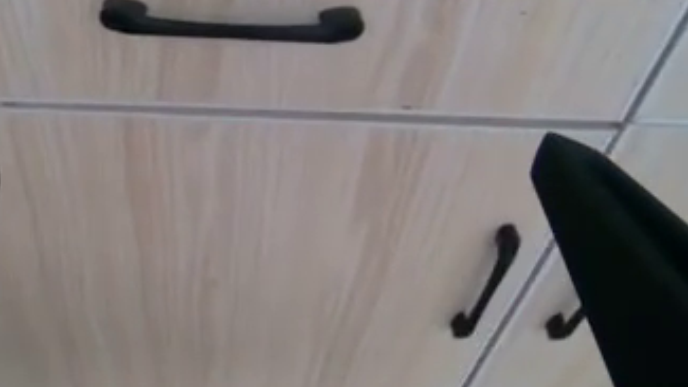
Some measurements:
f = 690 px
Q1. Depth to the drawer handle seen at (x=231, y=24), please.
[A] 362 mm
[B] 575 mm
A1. A

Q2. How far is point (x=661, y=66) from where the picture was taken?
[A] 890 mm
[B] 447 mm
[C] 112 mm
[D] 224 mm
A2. B

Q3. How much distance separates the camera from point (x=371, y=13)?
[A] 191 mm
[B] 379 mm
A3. B

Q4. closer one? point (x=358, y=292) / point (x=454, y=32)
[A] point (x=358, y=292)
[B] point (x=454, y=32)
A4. B

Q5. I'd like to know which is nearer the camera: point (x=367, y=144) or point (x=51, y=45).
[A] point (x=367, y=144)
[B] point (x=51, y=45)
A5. B

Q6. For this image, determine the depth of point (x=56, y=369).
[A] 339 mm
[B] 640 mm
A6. B

